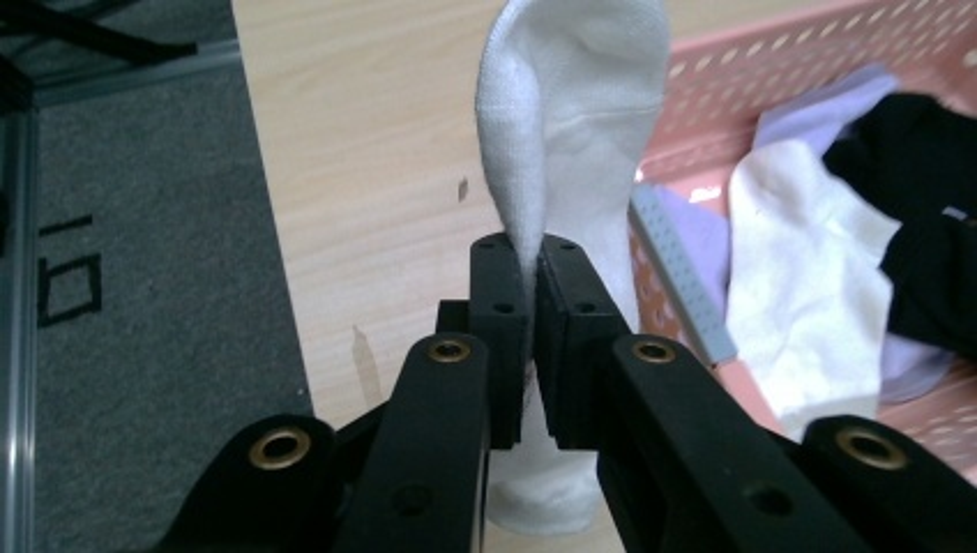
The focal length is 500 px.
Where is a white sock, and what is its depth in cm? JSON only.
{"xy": [809, 282], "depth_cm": 26.5}
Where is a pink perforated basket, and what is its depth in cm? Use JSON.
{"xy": [740, 70], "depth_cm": 26.9}
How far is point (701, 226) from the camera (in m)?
0.290
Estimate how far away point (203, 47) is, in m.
1.172
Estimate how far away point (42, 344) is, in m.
0.926
